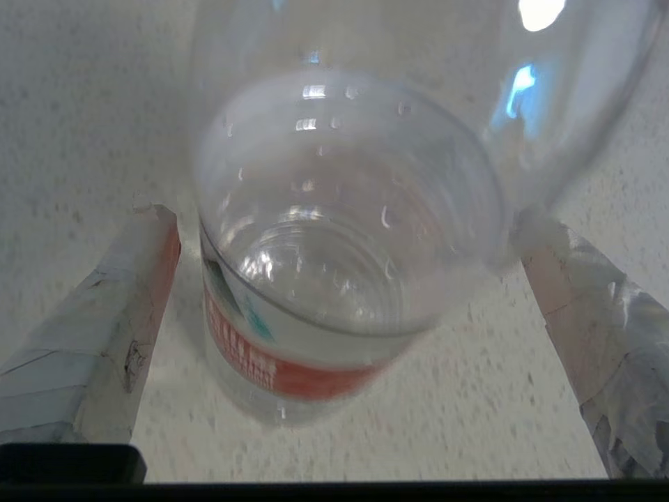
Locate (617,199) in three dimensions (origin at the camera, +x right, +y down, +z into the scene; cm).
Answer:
(17.1, -3.1, 27.7)

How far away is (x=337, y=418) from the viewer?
18.4cm

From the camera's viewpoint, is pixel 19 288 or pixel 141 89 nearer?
pixel 19 288

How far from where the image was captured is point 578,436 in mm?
204

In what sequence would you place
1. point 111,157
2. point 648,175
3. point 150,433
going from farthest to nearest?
point 648,175
point 111,157
point 150,433

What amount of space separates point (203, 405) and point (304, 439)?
0.139 ft

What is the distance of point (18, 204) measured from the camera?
0.195 metres

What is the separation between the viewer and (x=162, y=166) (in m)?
0.221

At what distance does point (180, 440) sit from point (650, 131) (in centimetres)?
34.6

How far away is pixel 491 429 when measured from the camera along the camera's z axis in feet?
0.645

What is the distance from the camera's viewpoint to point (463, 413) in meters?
0.197

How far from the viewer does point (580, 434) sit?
0.671 feet

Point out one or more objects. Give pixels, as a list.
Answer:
- bottle (345,279)

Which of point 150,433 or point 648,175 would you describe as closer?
point 150,433

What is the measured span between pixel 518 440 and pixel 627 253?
0.432 ft

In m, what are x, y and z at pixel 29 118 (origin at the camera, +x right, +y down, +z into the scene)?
(-0.153, -0.067, 0.216)

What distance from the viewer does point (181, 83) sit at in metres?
0.248

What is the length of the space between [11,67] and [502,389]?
11.70 inches
